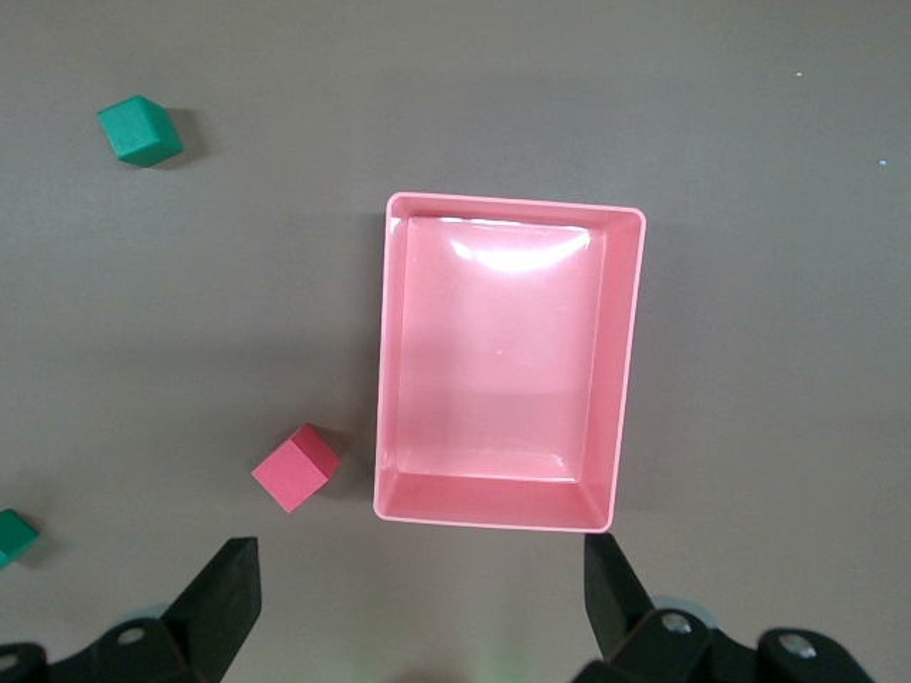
Left or right: where is the pink bin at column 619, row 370 relative to the jaws? -> right
How far forward must the end effector still travel before its fingertips draw even with the pink bin (centimetres)? -> 38.3 centimeters
